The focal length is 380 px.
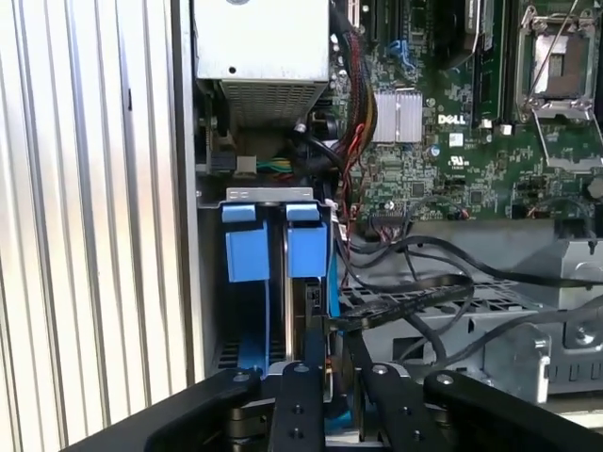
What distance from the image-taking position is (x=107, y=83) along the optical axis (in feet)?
1.031

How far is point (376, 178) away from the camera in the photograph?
1.090ft

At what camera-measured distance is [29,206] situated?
31.4 centimetres

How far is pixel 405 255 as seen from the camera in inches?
13.57

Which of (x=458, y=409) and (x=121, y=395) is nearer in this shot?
(x=458, y=409)

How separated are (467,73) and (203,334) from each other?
12.35 inches

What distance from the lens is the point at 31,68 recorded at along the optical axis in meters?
0.304

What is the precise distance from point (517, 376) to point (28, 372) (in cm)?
39.4

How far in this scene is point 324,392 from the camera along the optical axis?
98 mm

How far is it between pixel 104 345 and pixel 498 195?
1.287 ft

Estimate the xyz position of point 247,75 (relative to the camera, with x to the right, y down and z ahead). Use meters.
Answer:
(-0.025, -0.072, 0.172)

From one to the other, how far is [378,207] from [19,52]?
327 millimetres

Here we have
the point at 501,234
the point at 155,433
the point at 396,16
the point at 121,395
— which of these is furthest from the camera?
the point at 501,234

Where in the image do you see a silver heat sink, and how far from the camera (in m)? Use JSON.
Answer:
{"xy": [398, 118], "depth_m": 0.323}

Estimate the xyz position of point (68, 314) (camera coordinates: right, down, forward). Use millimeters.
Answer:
(-206, 74, 328)

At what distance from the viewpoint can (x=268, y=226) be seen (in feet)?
0.659

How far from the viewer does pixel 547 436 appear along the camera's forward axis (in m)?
0.075

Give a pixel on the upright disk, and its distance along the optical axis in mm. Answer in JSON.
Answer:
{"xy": [306, 252], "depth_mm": 195}

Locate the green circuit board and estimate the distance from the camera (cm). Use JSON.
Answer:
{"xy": [490, 169], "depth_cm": 34.8}

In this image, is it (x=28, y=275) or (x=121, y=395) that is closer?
(x=28, y=275)
